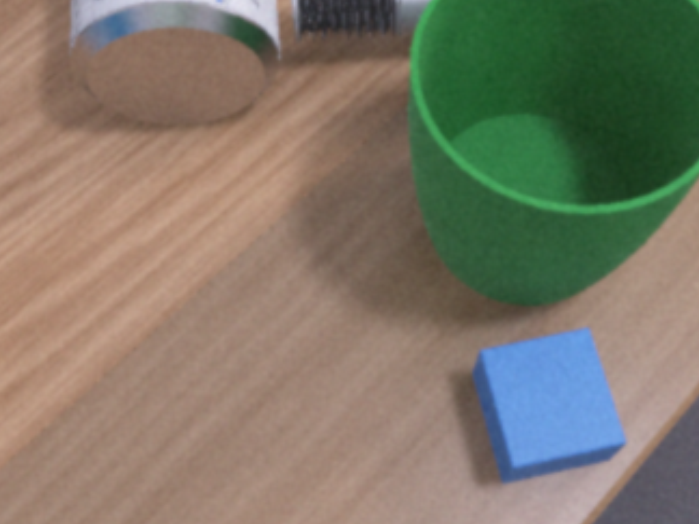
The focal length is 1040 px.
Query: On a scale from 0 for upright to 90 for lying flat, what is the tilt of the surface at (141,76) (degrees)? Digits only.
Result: 0
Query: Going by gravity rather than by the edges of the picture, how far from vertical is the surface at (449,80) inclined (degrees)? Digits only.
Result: 6
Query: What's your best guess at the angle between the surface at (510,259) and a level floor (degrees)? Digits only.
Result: 85
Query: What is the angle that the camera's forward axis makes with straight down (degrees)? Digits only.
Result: 23
